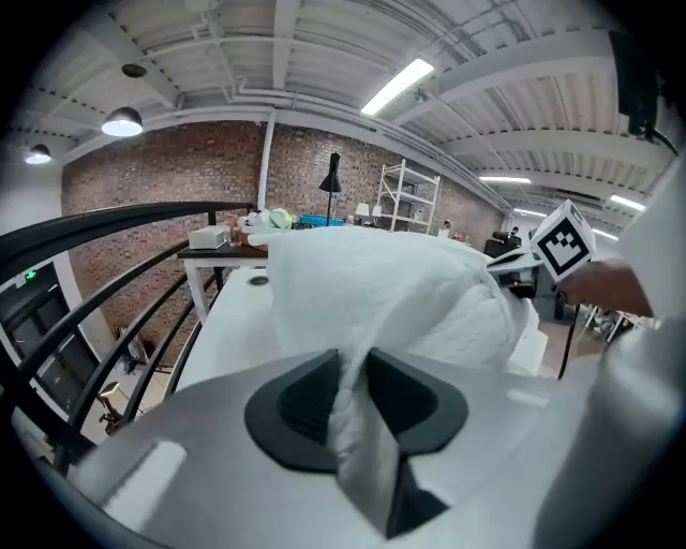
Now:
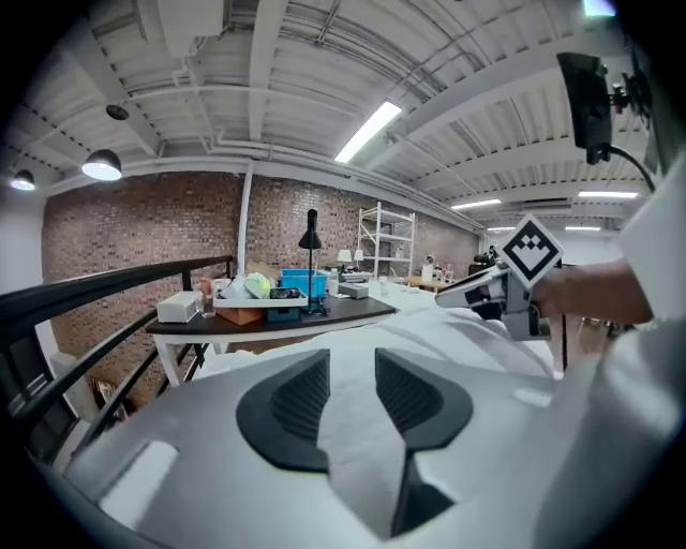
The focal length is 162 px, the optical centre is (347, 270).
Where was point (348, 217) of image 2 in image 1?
[371, 171]
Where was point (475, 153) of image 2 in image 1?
[511, 126]
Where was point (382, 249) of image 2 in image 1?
[401, 208]
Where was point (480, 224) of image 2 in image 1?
[507, 202]
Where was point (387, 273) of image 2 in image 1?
[404, 231]
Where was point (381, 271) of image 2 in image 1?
[397, 230]
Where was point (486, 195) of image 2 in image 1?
[517, 173]
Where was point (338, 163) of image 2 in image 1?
[364, 115]
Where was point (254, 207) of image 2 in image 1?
[275, 156]
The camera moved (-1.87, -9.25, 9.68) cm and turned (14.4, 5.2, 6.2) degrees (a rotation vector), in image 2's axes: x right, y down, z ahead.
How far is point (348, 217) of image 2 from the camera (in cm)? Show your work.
In image 1: (371, 171)
Lens distortion: too large to triangulate
Depth: about 314.4 cm
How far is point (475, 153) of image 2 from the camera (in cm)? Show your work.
In image 1: (511, 126)
Lens distortion: too large to triangulate
Depth: about 205.1 cm
